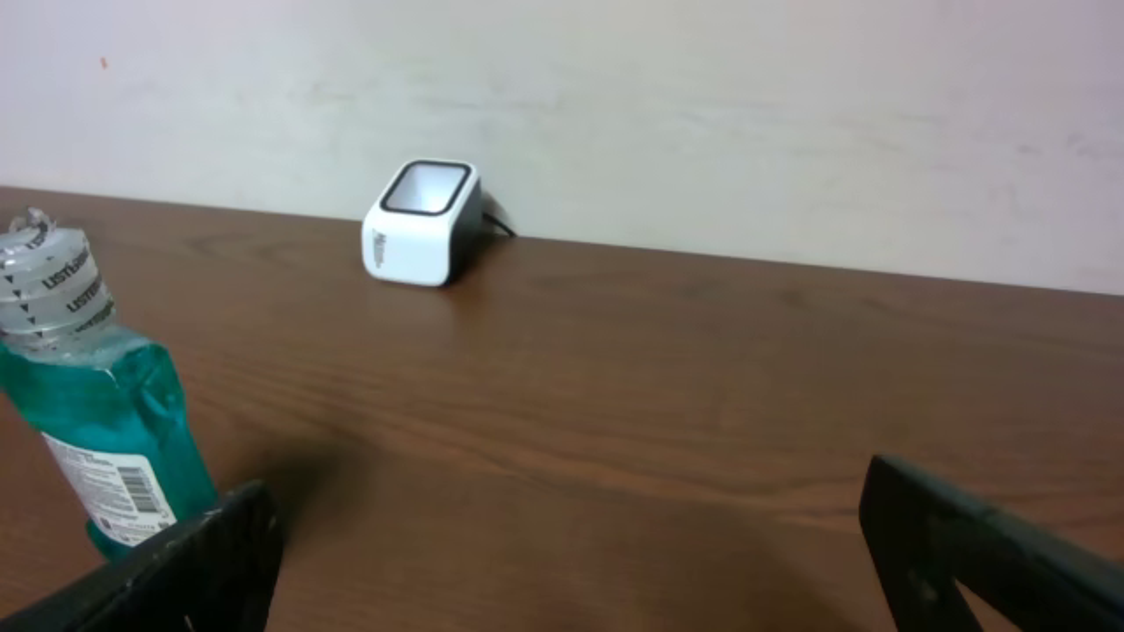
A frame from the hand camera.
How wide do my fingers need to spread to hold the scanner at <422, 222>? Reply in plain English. The scanner at <422, 222> is approximately 11.6 centimeters in width.
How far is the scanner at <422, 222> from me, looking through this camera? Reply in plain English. The estimated depth of the scanner at <422, 222> from the camera is 49.5 centimeters.
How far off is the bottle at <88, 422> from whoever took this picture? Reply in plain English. The range from the camera to the bottle at <88, 422> is 20.4 centimeters.
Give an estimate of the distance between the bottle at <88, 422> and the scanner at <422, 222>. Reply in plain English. Going straight from the bottle at <88, 422> to the scanner at <422, 222> covers 31.9 centimeters.
